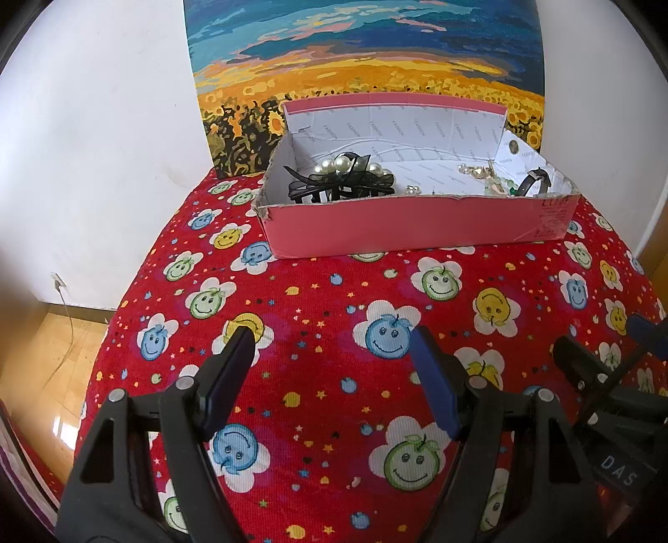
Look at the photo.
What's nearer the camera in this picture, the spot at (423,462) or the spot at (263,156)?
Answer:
spot at (423,462)
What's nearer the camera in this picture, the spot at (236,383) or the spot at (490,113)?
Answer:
spot at (236,383)
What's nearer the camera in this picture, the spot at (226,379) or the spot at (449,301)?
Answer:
spot at (226,379)
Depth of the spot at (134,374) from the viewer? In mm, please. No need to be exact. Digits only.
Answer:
130
